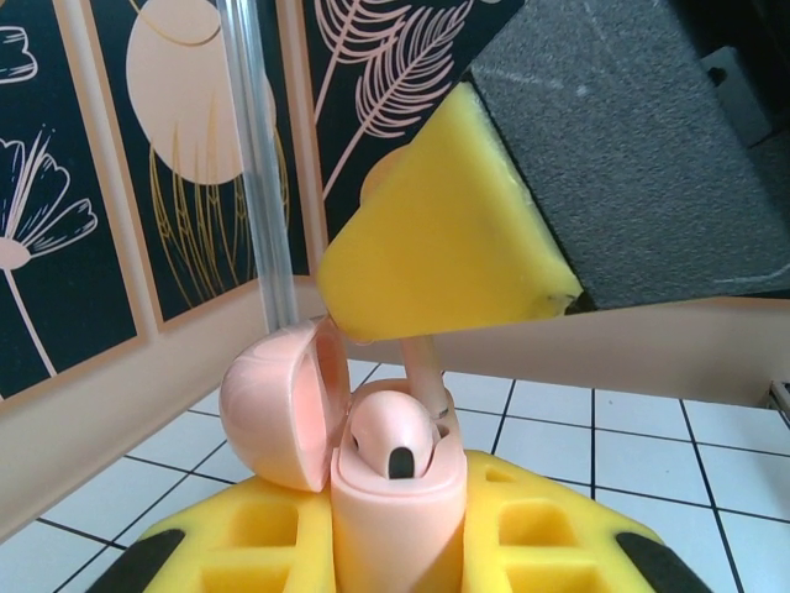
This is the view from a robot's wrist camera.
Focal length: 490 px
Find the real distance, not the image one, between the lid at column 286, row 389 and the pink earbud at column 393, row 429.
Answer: 1.6 cm
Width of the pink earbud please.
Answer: 1.3 cm
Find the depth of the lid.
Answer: 6.7 cm
